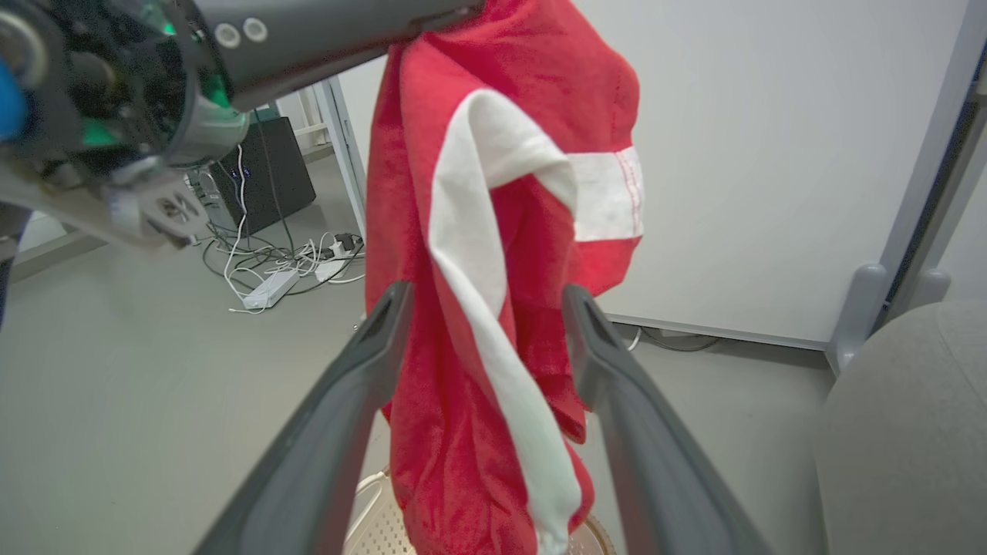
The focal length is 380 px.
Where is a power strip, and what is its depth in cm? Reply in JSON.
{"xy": [265, 295], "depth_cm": 118.8}
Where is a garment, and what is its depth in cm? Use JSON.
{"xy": [519, 155], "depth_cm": 10.0}
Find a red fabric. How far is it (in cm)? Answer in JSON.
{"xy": [529, 52], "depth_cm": 11.7}
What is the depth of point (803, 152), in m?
0.52
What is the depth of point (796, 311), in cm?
63.4
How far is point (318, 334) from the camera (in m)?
1.01
